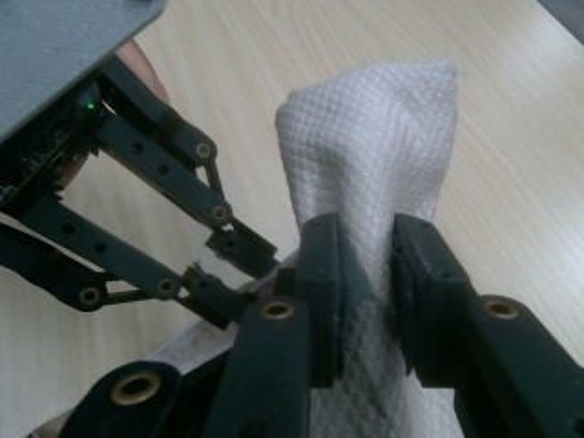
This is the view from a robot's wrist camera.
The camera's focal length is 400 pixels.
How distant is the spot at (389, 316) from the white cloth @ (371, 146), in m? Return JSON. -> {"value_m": 0.04}
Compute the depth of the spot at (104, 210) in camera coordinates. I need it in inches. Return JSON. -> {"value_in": 9}
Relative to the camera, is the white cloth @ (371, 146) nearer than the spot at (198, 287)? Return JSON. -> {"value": true}
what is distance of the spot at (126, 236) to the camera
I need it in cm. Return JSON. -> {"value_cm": 23}
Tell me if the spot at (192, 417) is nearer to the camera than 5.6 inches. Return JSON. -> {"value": true}
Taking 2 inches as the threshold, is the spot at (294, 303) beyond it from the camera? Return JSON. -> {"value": true}
